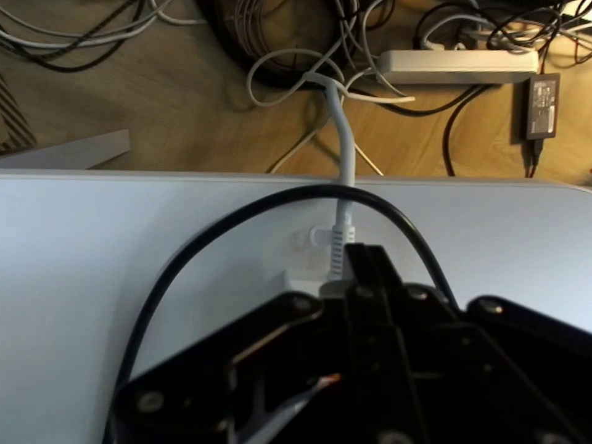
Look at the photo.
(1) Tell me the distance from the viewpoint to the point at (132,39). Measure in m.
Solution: It's 0.894 m away.
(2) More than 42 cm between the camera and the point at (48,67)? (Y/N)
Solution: Y
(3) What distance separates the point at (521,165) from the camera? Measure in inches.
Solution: The camera is 41.0 in from the point at (521,165).
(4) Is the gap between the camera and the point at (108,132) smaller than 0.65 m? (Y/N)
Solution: N
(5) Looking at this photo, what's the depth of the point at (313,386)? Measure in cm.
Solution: That's 12.2 cm.
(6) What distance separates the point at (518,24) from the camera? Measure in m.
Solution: Approximately 0.921 m.
